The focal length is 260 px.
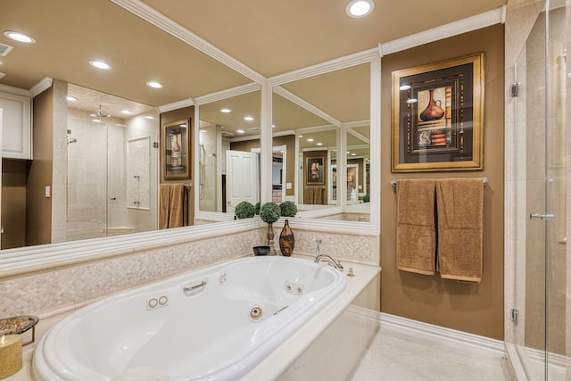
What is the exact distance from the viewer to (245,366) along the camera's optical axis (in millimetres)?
921

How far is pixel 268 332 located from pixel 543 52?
1.91 metres

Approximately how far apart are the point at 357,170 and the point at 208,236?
4.79 ft

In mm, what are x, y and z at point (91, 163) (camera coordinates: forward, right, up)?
(1513, -1118, 154)

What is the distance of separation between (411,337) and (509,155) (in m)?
1.53

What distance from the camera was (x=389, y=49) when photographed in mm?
2217

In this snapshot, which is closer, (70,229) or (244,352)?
(244,352)

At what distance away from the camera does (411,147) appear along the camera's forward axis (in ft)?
7.00

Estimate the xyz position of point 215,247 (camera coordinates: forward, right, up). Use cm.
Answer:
(221, -59, -48)

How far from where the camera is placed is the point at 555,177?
1.16 metres

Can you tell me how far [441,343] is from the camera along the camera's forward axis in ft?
6.57

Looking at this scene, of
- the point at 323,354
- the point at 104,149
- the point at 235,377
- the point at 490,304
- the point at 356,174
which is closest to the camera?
the point at 235,377

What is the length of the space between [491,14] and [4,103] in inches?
114

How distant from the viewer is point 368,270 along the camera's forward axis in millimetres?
2143

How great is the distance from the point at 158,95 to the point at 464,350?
288 centimetres

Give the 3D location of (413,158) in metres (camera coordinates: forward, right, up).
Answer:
(2.13, 1.04, 0.26)

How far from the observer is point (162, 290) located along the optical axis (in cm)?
161

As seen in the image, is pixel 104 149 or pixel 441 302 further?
pixel 441 302

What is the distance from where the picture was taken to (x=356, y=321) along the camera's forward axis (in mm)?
1699

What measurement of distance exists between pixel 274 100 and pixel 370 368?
2569 millimetres

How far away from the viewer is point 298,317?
1254mm

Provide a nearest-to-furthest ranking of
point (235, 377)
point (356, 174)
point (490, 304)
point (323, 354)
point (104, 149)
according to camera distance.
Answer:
point (235, 377)
point (323, 354)
point (104, 149)
point (490, 304)
point (356, 174)

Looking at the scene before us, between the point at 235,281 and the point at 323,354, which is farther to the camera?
the point at 235,281
